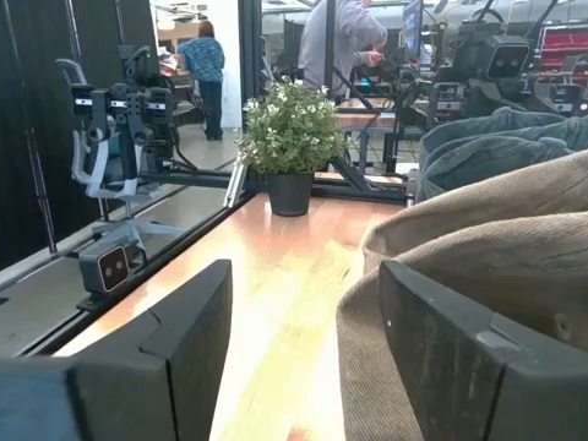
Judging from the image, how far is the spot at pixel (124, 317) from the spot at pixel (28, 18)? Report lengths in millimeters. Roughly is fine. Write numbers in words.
Two thousand three hundred thirty-one millimetres.
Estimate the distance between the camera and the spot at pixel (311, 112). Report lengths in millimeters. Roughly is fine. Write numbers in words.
Six hundred one millimetres.
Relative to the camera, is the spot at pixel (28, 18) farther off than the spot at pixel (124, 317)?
Yes.
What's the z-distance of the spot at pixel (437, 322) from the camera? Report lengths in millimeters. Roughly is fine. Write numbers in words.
Seventy-eight millimetres.
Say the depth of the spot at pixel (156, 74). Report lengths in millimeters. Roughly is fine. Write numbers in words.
Seven hundred eighty-four millimetres.
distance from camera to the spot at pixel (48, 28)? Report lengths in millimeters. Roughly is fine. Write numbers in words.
Two thousand one hundred nineteen millimetres.
